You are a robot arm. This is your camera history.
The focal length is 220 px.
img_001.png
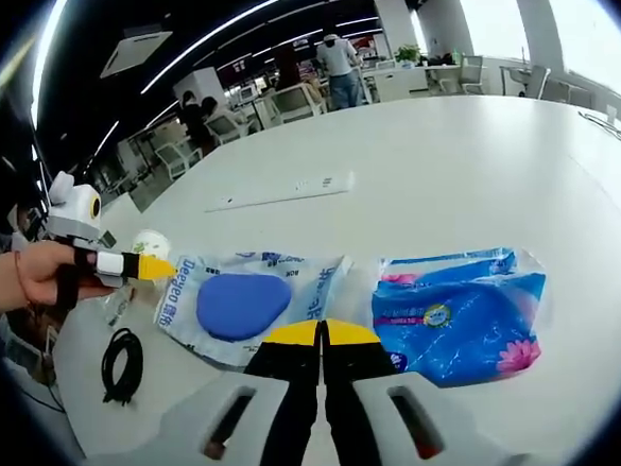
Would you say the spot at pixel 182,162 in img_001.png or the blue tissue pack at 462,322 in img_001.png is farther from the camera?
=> The spot at pixel 182,162 in img_001.png
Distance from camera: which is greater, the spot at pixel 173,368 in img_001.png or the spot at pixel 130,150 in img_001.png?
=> The spot at pixel 130,150 in img_001.png
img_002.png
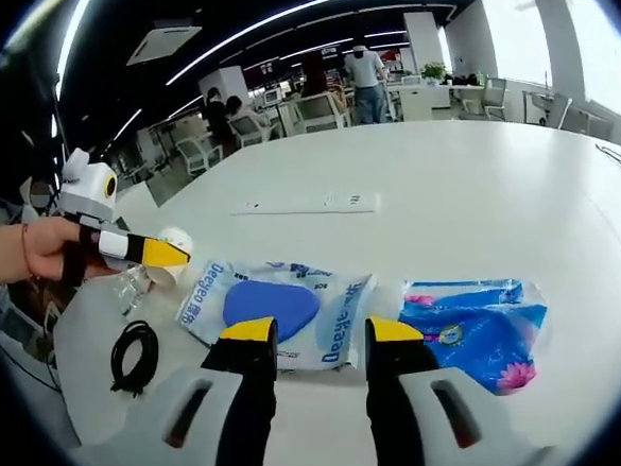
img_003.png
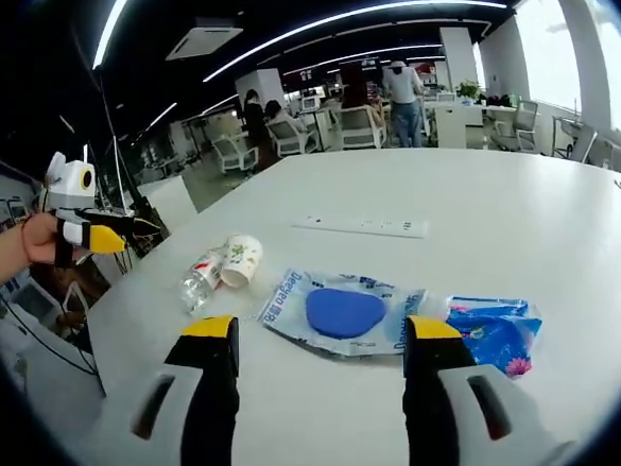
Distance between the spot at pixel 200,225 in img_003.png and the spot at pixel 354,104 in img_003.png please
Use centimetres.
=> 210.9 cm
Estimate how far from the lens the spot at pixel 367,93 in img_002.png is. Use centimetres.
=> 209.5 cm
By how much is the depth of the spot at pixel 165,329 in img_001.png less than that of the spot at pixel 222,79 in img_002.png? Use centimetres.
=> 423.0 cm
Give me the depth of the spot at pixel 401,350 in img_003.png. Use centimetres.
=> 19.4 cm
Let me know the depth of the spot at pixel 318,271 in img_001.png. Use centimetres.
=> 20.4 cm
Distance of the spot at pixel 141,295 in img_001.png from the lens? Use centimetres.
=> 27.6 cm
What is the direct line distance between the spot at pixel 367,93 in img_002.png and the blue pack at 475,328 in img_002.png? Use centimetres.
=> 260.3 cm
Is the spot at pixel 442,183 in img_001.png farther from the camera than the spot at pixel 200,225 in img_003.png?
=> Nope
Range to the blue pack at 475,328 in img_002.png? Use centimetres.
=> 12.1 cm
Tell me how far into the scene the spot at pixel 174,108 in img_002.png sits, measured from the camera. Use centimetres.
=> 417.1 cm
